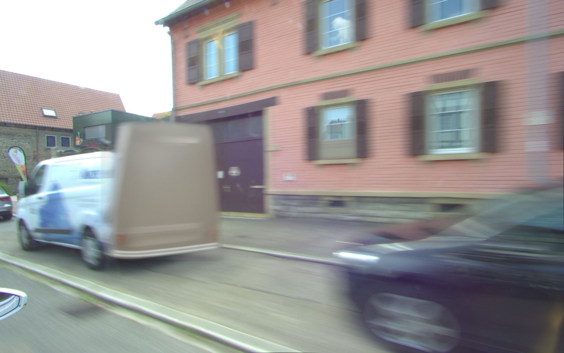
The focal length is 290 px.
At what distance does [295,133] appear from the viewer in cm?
903

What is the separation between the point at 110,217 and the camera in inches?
182

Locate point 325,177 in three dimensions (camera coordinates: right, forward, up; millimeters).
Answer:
(1294, 8550, 124)

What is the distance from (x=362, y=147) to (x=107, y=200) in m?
6.14

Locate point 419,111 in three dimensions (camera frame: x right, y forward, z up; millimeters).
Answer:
(3439, 7218, 1701)

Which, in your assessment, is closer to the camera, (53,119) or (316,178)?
(316,178)

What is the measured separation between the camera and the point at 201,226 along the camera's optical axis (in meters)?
5.84

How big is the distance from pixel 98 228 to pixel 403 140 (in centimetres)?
695

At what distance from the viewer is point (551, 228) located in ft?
10.0

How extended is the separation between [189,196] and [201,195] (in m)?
0.32

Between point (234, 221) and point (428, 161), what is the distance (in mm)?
5799

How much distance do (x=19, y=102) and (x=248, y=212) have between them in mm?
34384

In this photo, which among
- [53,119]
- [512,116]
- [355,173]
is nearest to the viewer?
[512,116]

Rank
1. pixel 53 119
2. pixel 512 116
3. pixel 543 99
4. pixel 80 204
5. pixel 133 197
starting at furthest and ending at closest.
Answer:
pixel 53 119 → pixel 512 116 → pixel 543 99 → pixel 80 204 → pixel 133 197

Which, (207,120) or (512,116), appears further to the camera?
(207,120)

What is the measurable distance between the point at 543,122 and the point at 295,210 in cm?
610

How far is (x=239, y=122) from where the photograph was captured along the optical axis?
1166 cm

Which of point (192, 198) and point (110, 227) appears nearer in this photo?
point (110, 227)

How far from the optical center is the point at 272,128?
9.43m

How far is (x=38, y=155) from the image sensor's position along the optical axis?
30.7m

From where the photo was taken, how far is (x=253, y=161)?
33.3 ft

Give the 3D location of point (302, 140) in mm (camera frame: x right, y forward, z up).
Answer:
(628, 8897, 1226)

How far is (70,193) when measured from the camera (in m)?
5.20
